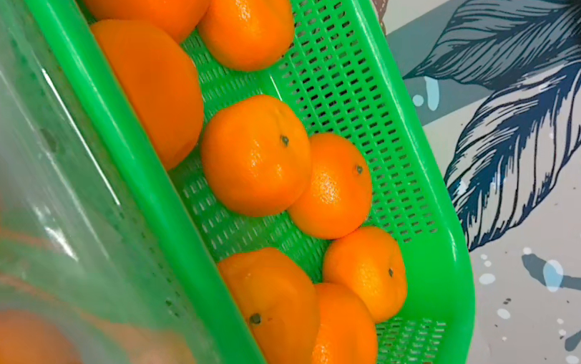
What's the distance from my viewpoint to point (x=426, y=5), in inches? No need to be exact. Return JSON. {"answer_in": 16}
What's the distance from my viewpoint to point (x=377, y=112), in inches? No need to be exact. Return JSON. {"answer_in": 15}
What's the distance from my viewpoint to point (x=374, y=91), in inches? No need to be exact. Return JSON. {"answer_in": 15}
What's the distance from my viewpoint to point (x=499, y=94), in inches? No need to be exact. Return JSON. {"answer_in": 16}
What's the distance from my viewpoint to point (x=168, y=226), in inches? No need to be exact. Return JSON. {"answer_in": 7}
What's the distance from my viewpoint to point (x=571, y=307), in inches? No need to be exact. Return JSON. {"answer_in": 17}
